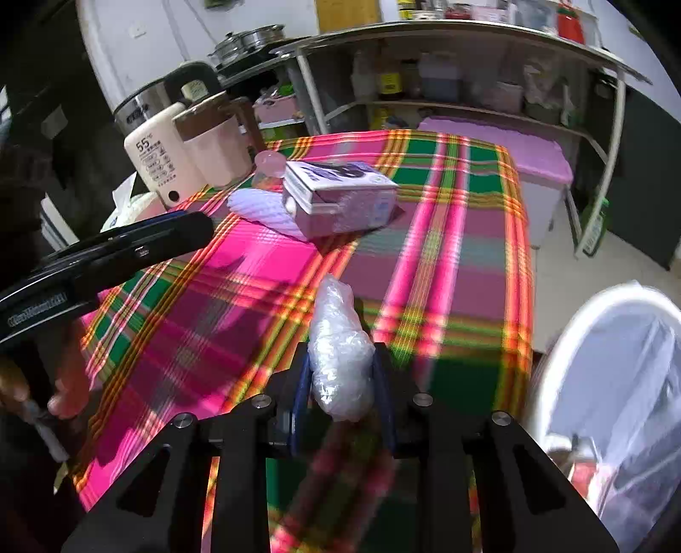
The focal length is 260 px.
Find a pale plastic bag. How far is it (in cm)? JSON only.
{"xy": [341, 350], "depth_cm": 10.5}
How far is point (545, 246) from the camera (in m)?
0.72
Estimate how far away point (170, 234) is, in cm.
9.7
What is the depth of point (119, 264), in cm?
8.0
